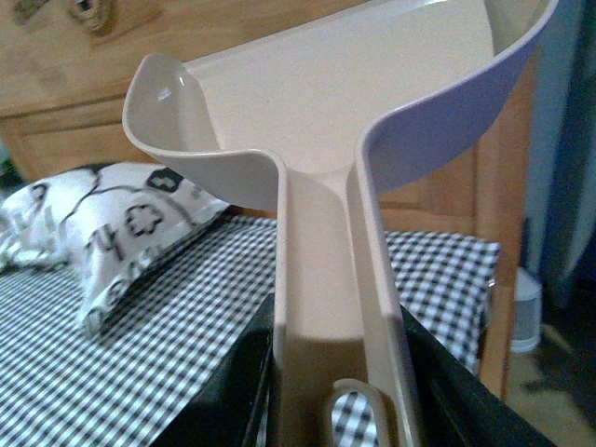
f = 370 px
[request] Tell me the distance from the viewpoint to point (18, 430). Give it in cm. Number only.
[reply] 43.2
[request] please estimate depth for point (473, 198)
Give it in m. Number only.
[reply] 0.527
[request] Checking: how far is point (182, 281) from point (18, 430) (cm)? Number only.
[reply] 28.2
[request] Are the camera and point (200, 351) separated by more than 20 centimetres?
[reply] Yes
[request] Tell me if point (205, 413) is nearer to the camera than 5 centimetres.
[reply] No
